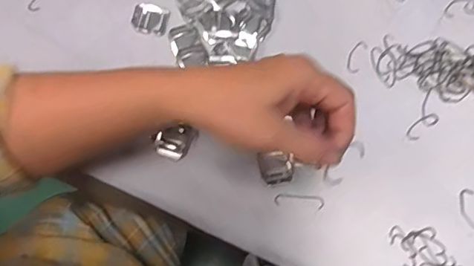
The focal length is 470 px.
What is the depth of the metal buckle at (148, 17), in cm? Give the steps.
Opposite edges: (131, 15), (167, 25)
Physical size ≈ 3.8 cm
Size in the image = √((167 - 131)² + (25 - 15)²) = 37 px
Depth = focal length × physical size / size in the image = 470 × 3.8 / 37 = 48.3 cm
